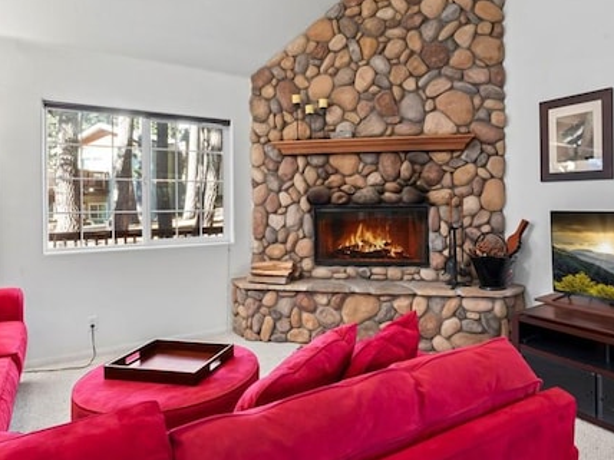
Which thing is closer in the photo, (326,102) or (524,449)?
(524,449)

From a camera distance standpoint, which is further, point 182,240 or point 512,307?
point 182,240

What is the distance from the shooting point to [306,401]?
0.97m

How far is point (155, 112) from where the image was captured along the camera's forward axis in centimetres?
412

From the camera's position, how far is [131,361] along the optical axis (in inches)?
92.1

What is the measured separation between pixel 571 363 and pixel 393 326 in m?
1.62

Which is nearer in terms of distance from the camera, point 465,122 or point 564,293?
point 564,293

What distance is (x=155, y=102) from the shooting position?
13.5ft

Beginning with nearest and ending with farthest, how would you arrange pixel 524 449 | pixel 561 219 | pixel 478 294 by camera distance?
1. pixel 524 449
2. pixel 561 219
3. pixel 478 294

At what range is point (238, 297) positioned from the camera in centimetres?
427

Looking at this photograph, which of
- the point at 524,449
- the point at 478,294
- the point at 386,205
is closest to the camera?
the point at 524,449

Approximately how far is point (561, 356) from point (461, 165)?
179cm

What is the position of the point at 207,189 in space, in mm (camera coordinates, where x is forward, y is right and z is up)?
(4504, -949, 399)

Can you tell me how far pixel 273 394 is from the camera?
116 cm

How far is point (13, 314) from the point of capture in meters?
3.18

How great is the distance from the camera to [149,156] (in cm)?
421

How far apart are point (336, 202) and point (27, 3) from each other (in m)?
2.73

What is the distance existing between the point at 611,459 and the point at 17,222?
4.09 metres

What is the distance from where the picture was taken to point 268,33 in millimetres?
4140

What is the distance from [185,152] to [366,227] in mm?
1838

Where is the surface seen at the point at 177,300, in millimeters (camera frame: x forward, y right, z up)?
(4265, -1148, -621)

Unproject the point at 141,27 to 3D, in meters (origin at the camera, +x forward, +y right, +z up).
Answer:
(3.71, -1.32, 1.63)

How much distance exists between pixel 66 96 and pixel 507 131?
141 inches
